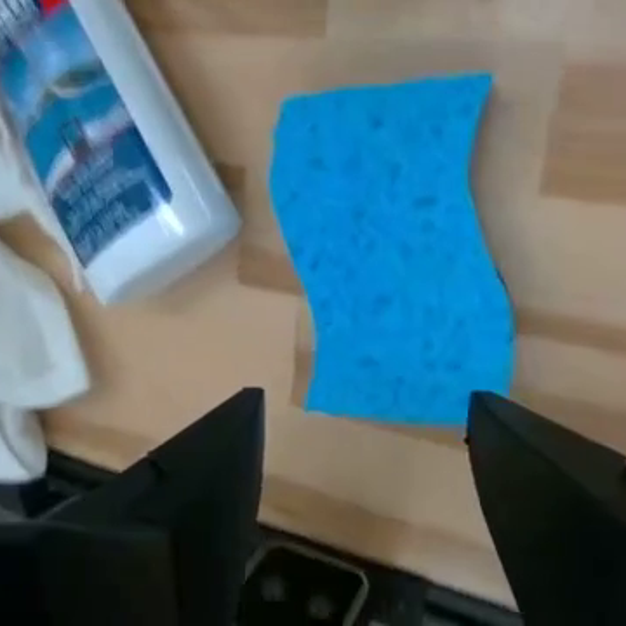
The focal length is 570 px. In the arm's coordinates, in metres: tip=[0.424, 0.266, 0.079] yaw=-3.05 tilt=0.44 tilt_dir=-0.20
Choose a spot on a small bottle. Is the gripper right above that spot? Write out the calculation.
Small bottle: pixel (93, 148)
Where the gripper would land: (448, 325)
Offset right in the picture ~ -0.114 m
Offset up in the picture ~ 0.053 m
Picture right, in the arm's axes = (cos(yaw), sin(yaw)) = (cos(-3.05), sin(-3.05)) = (-0.996, -0.091)
Picture up, in the arm's axes = (-sin(yaw), cos(yaw)) = (0.091, -0.996)
Move = offset right * picture right + offset up * picture up = -0.114 * (-0.996, -0.091) + 0.053 * (0.091, -0.996) = (0.118, -0.042) m
Target = tip + move = (0.424, 0.266) + (0.118, -0.042) = (0.542, 0.224) m
Distance to move = sqrt(0.118**2 + (-0.042)**2) = 0.125 m
Lined up (within 0.02 m)? 0.125 >= 0.02, so no
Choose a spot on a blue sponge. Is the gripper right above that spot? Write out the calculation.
Blue sponge: pixel (400, 244)
Where the gripper would land: (448, 325)
Offset right in the picture ~ -0.016 m
Offset up in the picture ~ 0.024 m
Picture right, in the arm's axes = (cos(yaw), sin(yaw)) = (cos(-3.05), sin(-3.05)) = (-0.996, -0.091)
Picture up, in the arm's axes = (-sin(yaw), cos(yaw)) = (0.091, -0.996)
Move = offset right * picture right + offset up * picture up = -0.016 * (-0.996, -0.091) + 0.024 * (0.091, -0.996) = (0.018, -0.022) m
Target = tip + move = (0.424, 0.266) + (0.018, -0.022) = (0.442, 0.244) m
Distance to move = sqrt(0.018**2 + (-0.022)**2) = 0.028 m
Lined up (within 0.02 m)? 0.028 >= 0.02, so no
